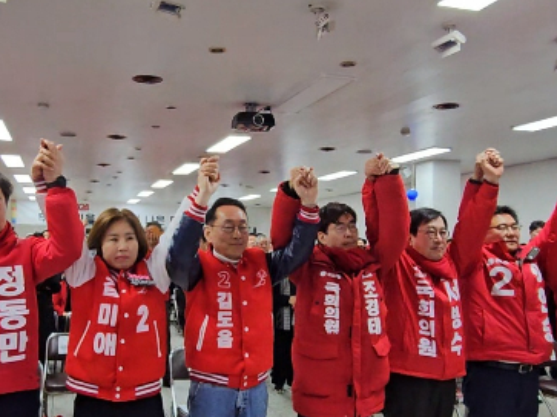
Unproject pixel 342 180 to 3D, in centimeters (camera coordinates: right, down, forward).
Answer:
(145, -64, 1264)

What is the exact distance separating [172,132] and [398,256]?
231 inches

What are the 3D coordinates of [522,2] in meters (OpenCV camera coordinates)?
(1.66, -1.41, 3.92)

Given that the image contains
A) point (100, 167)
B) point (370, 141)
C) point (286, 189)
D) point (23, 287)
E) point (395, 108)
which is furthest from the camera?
point (100, 167)

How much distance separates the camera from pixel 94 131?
771cm

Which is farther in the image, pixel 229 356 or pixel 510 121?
pixel 510 121

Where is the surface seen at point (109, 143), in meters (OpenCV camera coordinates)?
(-2.77, -1.05, 8.60)

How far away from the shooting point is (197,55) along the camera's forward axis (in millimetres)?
4806

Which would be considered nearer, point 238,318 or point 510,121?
point 238,318

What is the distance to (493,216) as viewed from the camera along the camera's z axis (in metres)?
2.74

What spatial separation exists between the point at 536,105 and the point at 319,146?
3.23 metres

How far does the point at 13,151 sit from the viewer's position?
9259 millimetres

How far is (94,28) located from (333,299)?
122 inches

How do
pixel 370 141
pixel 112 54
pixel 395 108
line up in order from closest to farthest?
pixel 112 54
pixel 395 108
pixel 370 141

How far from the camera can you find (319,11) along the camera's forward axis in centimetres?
397

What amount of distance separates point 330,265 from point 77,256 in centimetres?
108

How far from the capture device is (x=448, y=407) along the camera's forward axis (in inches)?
97.4

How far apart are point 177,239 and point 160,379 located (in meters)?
0.56

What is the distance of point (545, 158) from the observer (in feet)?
33.3

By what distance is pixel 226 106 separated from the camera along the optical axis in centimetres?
646

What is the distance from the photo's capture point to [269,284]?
7.69ft

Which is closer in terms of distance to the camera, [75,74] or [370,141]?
[75,74]

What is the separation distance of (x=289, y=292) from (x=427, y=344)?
3221mm
